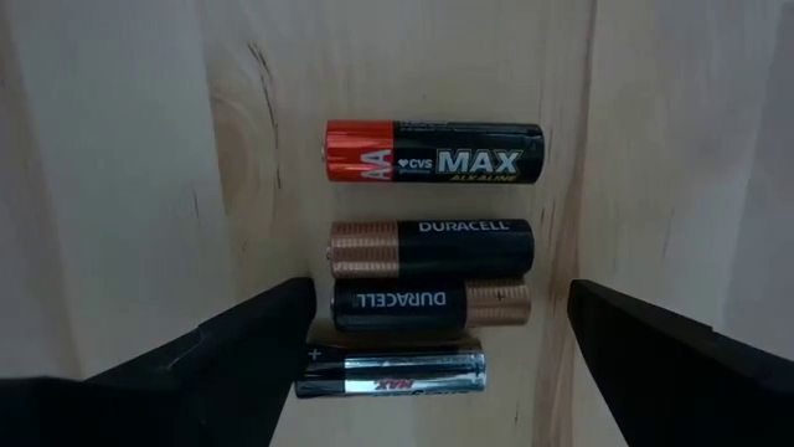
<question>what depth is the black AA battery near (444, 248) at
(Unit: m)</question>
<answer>0.096</answer>
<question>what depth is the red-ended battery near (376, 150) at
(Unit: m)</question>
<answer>0.088</answer>
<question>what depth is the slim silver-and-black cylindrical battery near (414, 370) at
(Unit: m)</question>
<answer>0.104</answer>
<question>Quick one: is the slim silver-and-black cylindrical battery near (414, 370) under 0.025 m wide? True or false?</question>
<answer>True</answer>
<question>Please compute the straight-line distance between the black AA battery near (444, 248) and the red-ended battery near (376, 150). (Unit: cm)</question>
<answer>2.8</answer>
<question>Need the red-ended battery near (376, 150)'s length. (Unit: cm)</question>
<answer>4.9</answer>
